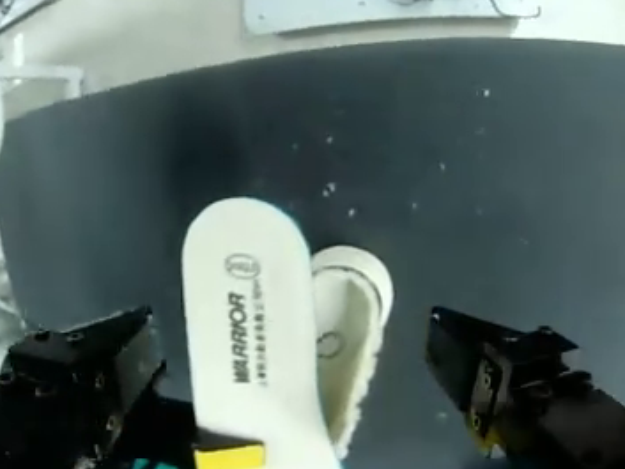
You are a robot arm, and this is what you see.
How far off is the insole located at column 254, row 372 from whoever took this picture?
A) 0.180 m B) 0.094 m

A

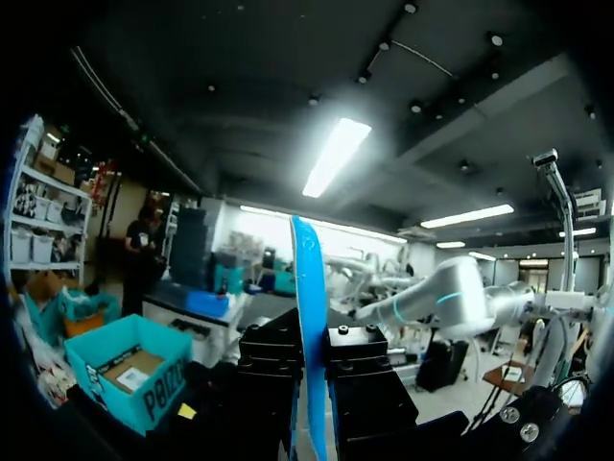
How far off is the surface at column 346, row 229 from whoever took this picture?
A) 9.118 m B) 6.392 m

B

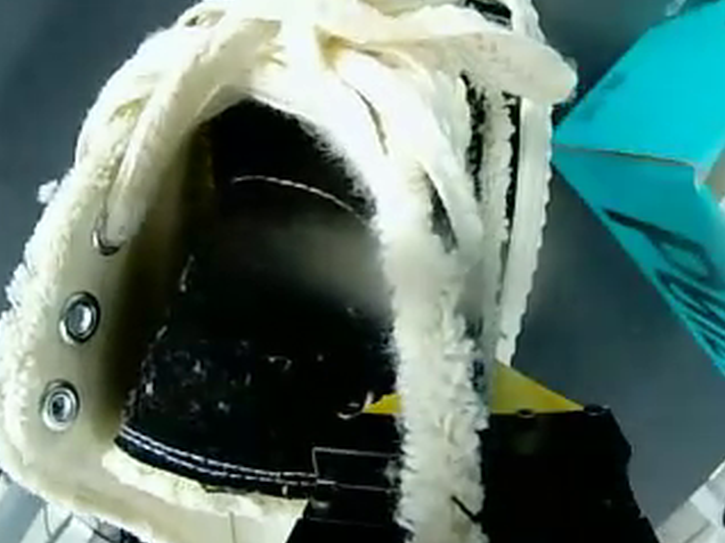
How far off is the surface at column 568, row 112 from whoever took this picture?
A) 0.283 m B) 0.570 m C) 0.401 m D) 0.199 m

A

